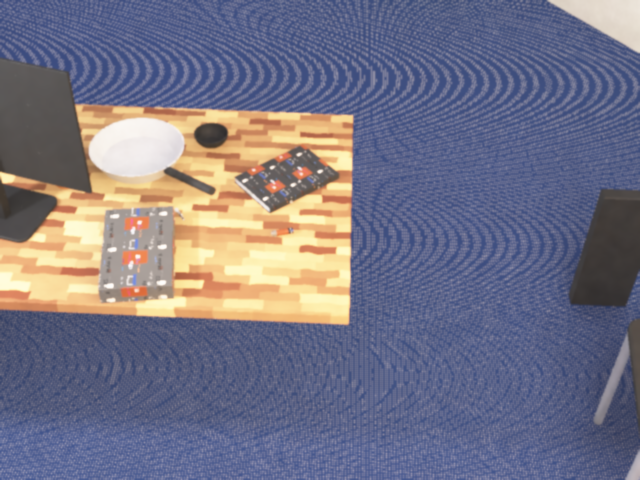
The range from the camera to the book at (286, 178) is 2.3 m.
Going straight from the pan at (141, 152) to the bowl at (211, 135) covers 0.2 m.
The scene depth at the bowl at (211, 135) is 2.4 m.
The depth of the pan at (141, 152) is 2.4 m.
The box at (137, 255) appears at a camera distance of 2.0 m.
In the depth comparison of pixel (270, 21) and pixel (13, 96), the closer one is pixel (13, 96).
Of pixel (219, 139) and pixel (413, 271), the one in front from the camera's view is pixel (219, 139).
In the real scene, pixel (576, 422) and the book at (286, 178) are separated by 1.3 m, point to point.
